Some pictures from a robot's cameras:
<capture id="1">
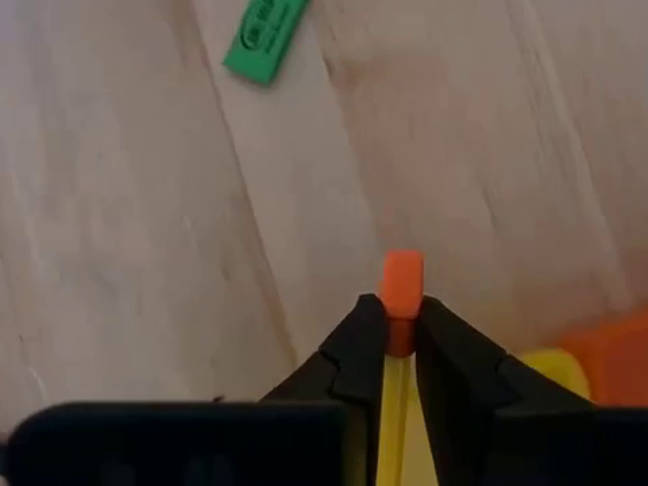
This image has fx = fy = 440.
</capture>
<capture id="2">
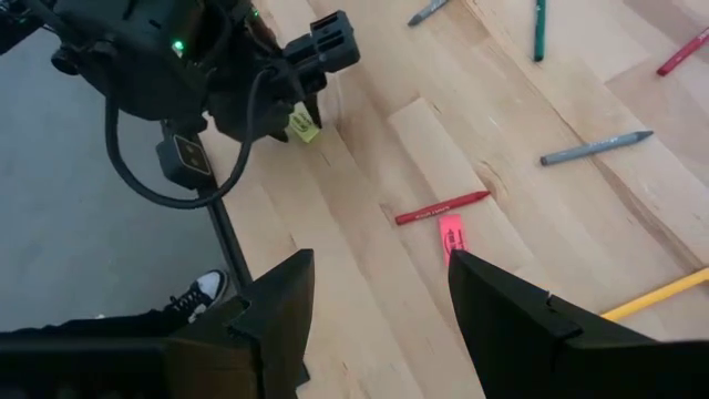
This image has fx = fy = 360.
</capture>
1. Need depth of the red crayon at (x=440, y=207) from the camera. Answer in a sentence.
The camera depth at the red crayon at (x=440, y=207) is 12.9 in.
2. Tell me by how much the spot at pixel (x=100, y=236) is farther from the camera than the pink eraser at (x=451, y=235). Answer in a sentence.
How much farther the spot at pixel (x=100, y=236) is than the pink eraser at (x=451, y=235) from the camera: 46.7 in.
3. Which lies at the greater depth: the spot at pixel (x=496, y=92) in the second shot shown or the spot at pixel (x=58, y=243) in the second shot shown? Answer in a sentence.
In terms of distance to the camera, between the spot at pixel (x=496, y=92) in the second shot shown and the spot at pixel (x=58, y=243) in the second shot shown the larger belongs to the spot at pixel (x=58, y=243) in the second shot shown.
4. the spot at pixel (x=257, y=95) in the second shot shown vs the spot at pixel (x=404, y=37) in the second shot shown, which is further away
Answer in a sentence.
For the spot at pixel (x=257, y=95) in the second shot shown versus the spot at pixel (x=404, y=37) in the second shot shown, the deeper object is the spot at pixel (x=404, y=37) in the second shot shown.
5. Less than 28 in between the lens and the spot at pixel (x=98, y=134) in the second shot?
no
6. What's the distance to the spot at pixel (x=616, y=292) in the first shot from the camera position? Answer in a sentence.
The distance between the camera and the spot at pixel (x=616, y=292) in the first shot comes out to 6.9 in.
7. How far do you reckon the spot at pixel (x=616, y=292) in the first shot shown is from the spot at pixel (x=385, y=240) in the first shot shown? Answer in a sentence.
The 3D distance between the spot at pixel (x=616, y=292) in the first shot shown and the spot at pixel (x=385, y=240) in the first shot shown comes to 4.0 in.
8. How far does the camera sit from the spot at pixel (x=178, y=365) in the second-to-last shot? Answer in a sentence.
The distance between the lens and the spot at pixel (x=178, y=365) in the second-to-last shot is 7.3 in.
